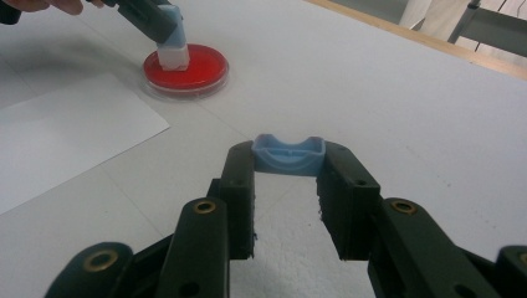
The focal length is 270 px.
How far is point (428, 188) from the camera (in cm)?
19.1
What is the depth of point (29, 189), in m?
0.17
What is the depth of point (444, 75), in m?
0.30
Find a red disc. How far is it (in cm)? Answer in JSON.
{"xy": [205, 71], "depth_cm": 24.7}
